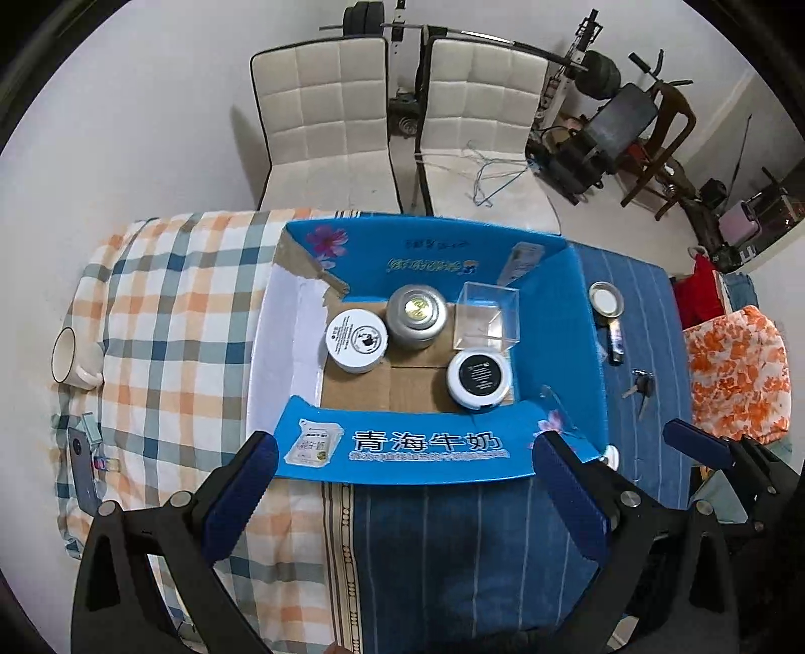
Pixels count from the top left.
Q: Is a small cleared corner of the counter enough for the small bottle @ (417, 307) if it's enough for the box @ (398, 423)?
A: Yes.
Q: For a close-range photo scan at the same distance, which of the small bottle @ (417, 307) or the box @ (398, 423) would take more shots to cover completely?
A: The box.
